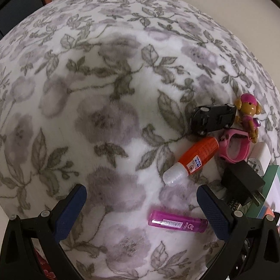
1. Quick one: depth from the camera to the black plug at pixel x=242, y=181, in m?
0.116 m
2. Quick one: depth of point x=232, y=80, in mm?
186 mm
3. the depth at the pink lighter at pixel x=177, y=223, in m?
0.126 m
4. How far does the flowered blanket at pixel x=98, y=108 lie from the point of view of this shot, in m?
0.144 m
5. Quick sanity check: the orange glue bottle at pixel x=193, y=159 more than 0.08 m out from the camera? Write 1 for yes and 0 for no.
1
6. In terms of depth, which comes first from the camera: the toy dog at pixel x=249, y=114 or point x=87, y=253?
point x=87, y=253
